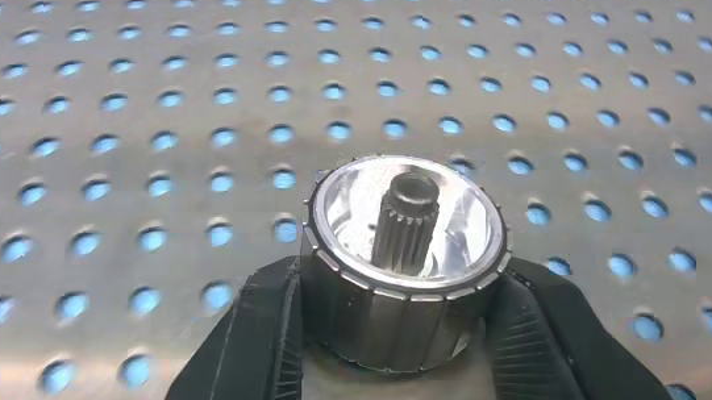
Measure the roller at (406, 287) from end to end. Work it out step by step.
Actual span: about 3.9 cm
Opposite edges: (406, 155), (406, 371)
Span in pixels = 371 - 155 = 216 px
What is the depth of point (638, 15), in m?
0.185
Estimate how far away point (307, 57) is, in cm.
16.3
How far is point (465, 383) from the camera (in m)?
0.101
